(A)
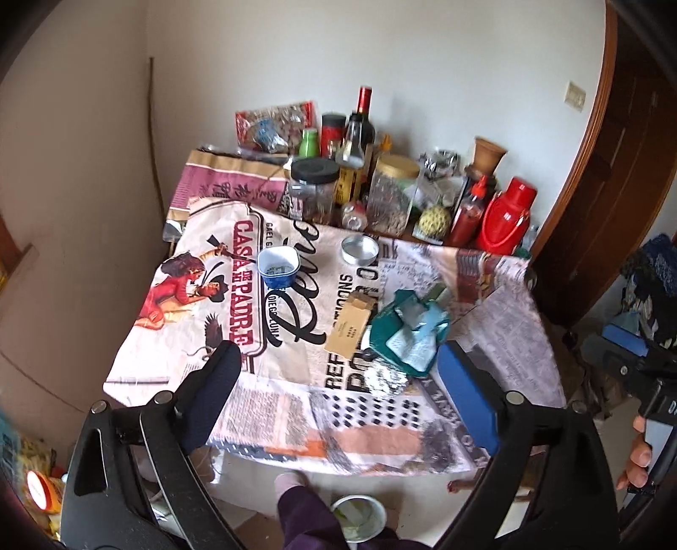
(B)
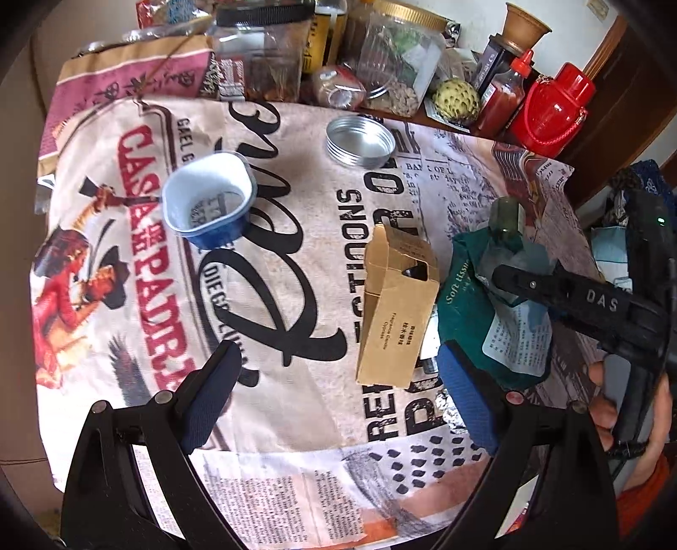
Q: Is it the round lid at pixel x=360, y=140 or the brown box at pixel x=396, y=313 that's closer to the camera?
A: the brown box
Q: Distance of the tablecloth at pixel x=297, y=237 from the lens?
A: 8 inches
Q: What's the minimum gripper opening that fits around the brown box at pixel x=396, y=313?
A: 2 inches
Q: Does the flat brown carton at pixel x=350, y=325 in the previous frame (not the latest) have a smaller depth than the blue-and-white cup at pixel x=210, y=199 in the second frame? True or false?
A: false
